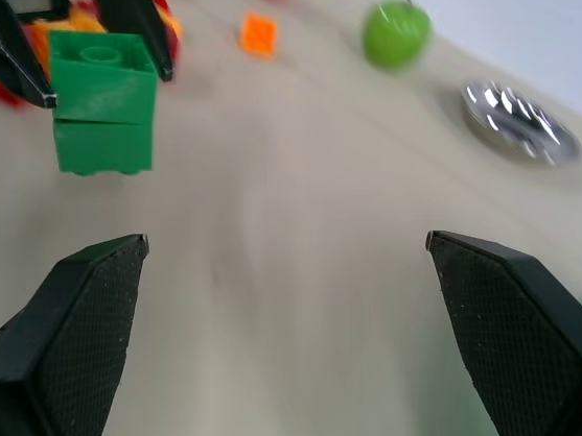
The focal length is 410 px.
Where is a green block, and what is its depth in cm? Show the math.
Position in the image: (103, 72)
Edge pixels: (101, 122), (105, 33)
Apparent size = √((105 - 101)² + (122 - 33)²) = 89 px
True size ≈ 3.4 cm
Depth = focal length × true size / apparent size = 410 × 3.4 / 89 = 15.7 cm
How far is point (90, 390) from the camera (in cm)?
6.9
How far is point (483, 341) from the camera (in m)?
0.079
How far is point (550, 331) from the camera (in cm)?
6.2
